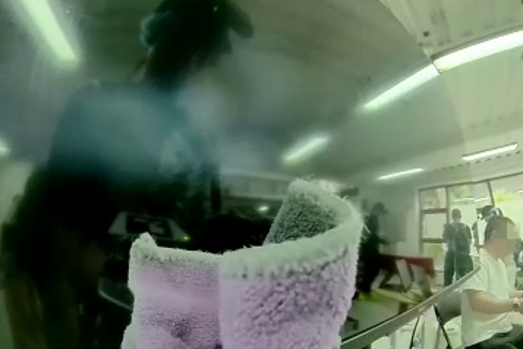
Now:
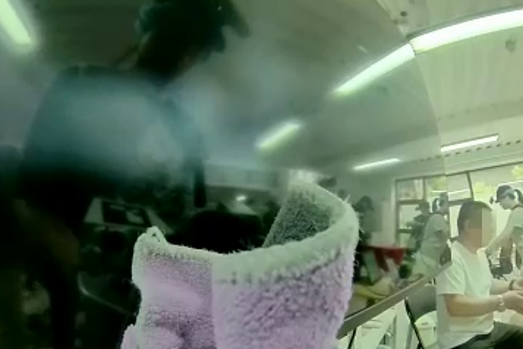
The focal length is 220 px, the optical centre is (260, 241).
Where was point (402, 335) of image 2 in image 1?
[430, 337]
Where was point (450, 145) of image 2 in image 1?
[471, 155]
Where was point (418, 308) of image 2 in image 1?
[446, 313]
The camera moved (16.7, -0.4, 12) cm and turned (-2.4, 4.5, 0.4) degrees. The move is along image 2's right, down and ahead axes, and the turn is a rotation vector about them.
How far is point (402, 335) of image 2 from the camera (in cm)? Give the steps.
Same point in image 1: (430, 337)
Lens distortion: too large to triangulate
Depth ≈ 149.6 cm
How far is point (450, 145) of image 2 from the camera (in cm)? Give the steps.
Same point in image 1: (471, 155)
Lens distortion: too large to triangulate
Depth ≈ 284.5 cm
